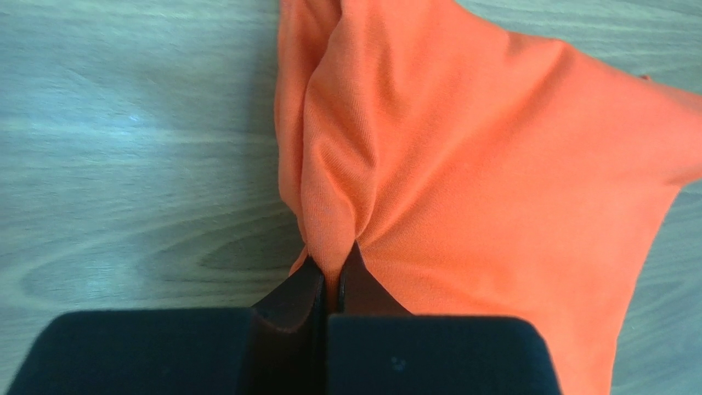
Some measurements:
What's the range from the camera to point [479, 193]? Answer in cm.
About 18.1 cm.

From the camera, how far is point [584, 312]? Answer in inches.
About 9.6 in.

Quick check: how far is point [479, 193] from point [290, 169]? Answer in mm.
About 99 mm.

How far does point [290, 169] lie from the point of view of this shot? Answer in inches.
About 5.4 in.

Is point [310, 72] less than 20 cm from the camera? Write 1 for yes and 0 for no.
1

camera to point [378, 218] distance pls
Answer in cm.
About 16.1 cm.

